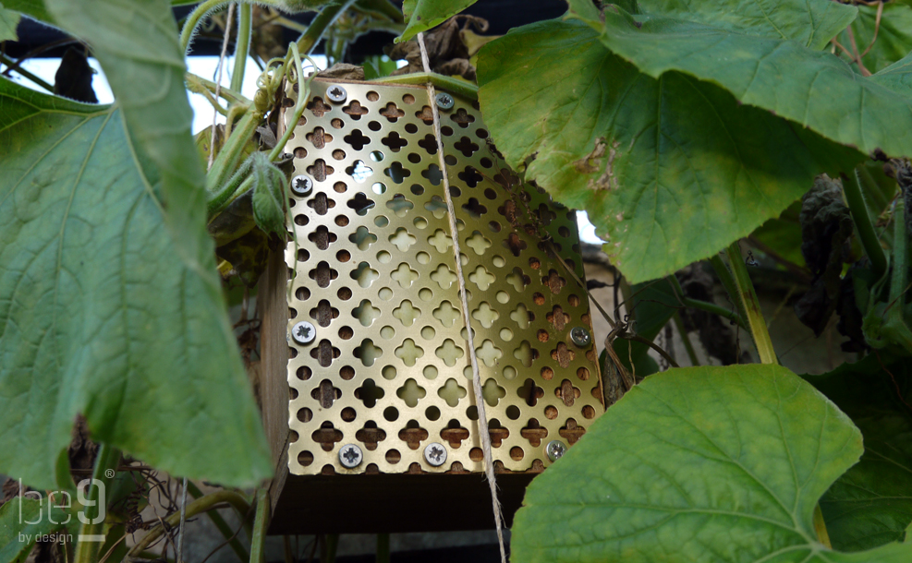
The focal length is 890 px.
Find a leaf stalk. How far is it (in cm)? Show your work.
Location: (750, 305)
Edge pixels: (731, 244), (770, 363)
Apparent span = √((770 − 731)² + (363 − 244)²) = 125 px
Physical span ≈ 4.9 cm
Depth = focal length × physical span / apparent span = 890 × 4.9 / 125 = 34.9 cm
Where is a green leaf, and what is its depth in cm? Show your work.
Location: (641, 148)
Edge pixels: (478, 76), (785, 206)
Apparent span = √((785 − 478)² + (206 − 76)²) = 333 px
Physical span ≈ 12.1 cm
Depth = focal length × physical span / apparent span = 890 × 12.1 / 333 = 32.3 cm
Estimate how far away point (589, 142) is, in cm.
32.7
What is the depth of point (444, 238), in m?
0.35
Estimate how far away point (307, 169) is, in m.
0.35
